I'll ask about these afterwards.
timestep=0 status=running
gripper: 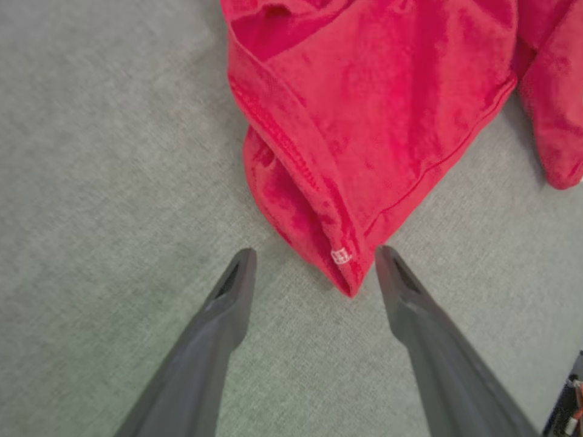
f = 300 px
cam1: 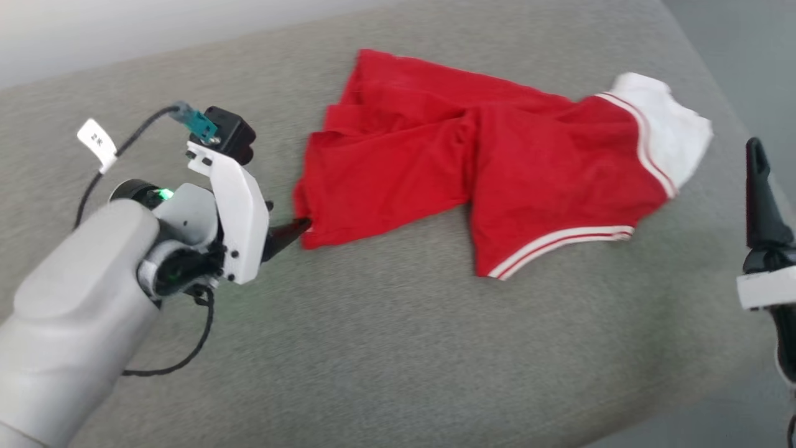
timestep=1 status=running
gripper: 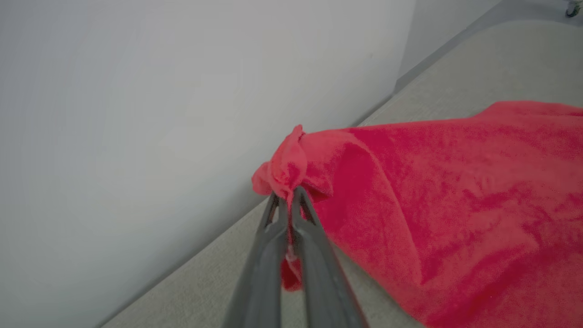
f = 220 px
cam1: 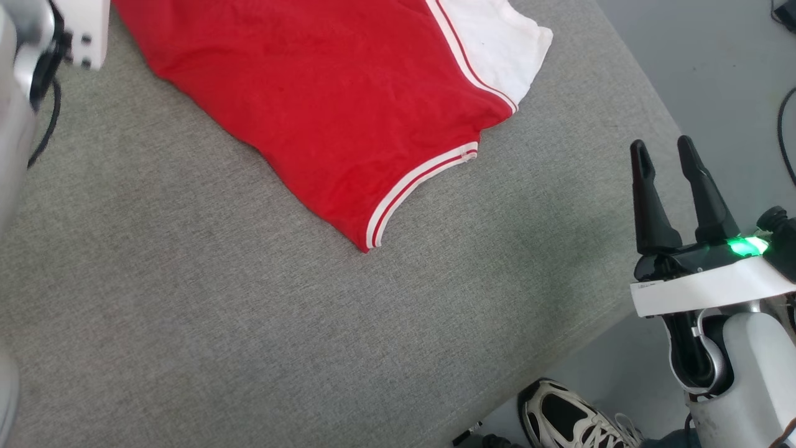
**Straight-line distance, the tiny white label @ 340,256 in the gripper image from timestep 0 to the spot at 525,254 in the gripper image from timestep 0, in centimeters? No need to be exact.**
15 cm.

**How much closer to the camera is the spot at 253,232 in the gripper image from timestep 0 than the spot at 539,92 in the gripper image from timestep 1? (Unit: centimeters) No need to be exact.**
12 cm.

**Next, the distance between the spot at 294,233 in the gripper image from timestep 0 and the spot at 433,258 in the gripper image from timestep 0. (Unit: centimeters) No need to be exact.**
9 cm.

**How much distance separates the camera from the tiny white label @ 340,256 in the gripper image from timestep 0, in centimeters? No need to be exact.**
13 cm.

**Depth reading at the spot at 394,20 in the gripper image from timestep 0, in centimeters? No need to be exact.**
15 cm.

